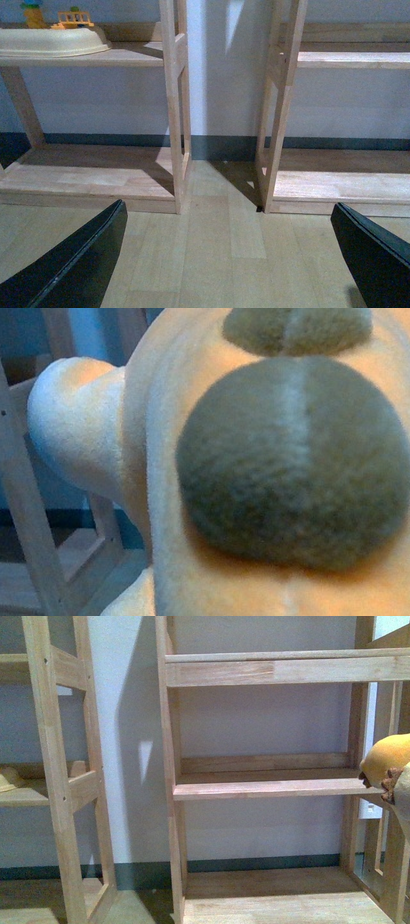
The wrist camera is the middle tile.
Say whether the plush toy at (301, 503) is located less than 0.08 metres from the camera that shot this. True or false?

true

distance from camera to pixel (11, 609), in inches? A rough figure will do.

39 inches

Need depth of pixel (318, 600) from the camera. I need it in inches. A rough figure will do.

3 inches

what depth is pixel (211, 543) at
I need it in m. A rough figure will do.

0.07 metres

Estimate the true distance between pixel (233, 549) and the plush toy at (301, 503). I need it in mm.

14 millimetres

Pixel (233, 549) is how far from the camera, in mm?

70 millimetres

